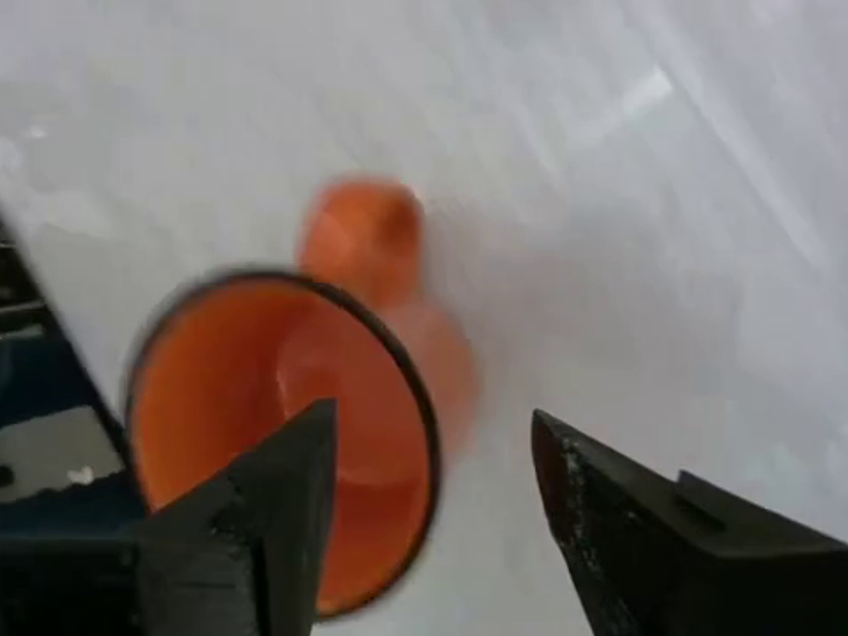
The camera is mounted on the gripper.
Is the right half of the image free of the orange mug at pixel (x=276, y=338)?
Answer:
yes
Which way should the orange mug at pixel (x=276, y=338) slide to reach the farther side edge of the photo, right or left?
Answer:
right
